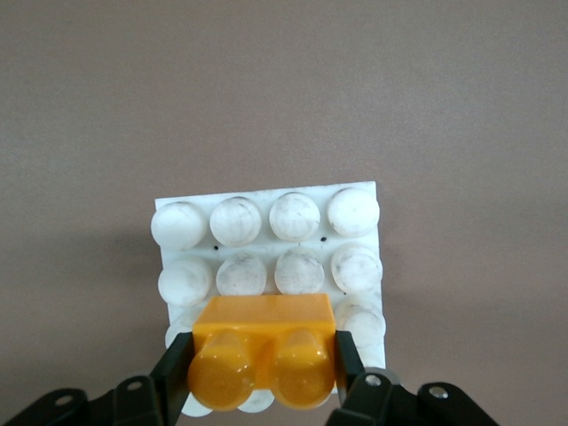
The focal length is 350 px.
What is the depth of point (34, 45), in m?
0.19
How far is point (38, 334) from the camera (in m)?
0.21
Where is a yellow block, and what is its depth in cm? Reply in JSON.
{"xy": [257, 342], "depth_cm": 14.4}
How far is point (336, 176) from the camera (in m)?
0.20
